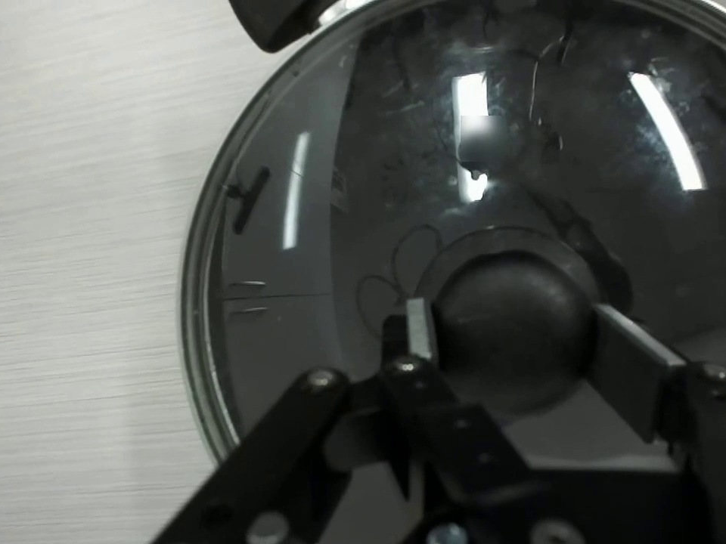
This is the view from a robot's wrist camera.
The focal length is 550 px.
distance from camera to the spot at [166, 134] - 35.3cm
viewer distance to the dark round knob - 15.4cm
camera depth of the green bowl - Not visible
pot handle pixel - [274, 23]
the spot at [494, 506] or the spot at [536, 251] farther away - The spot at [536, 251]
